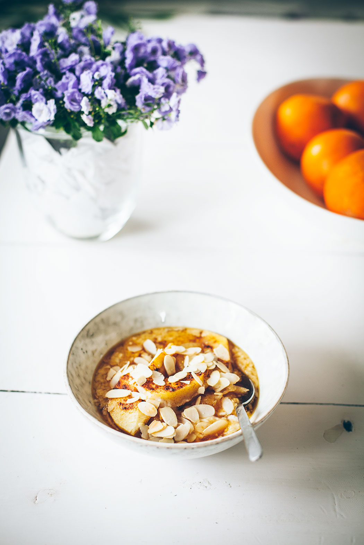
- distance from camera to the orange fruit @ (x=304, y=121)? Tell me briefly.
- The orange fruit @ (x=304, y=121) appears at a camera distance of 665 millimeters.
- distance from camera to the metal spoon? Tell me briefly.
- The metal spoon appears at a camera distance of 348 millimeters.
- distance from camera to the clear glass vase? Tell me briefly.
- The clear glass vase appears at a camera distance of 522 millimeters.
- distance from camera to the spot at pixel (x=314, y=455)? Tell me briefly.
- The spot at pixel (x=314, y=455) appears at a camera distance of 402 millimeters.
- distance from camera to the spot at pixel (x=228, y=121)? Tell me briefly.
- The spot at pixel (x=228, y=121) appears at a camera distance of 834 millimeters.
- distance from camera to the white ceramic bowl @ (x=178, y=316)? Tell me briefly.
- The white ceramic bowl @ (x=178, y=316) appears at a camera distance of 458 millimeters.
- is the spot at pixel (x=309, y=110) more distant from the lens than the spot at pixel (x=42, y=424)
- Yes.
